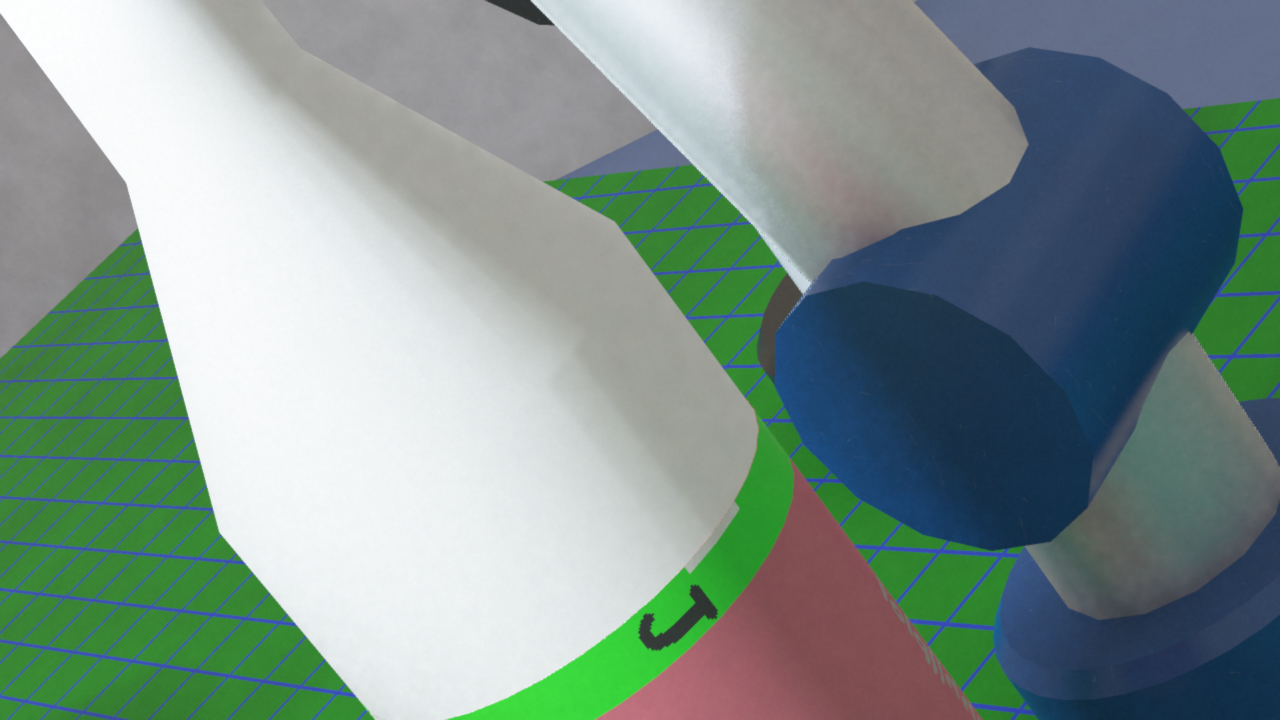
point (408, 491) compared to point (1021, 226), nearer ... point (408, 491)
lens-to-point (990, 665) distance ... 70 cm
point (728, 407) distance to camera ... 48 cm
estimated 3D distance, point (728, 407) to point (1021, 226) ... 11 cm
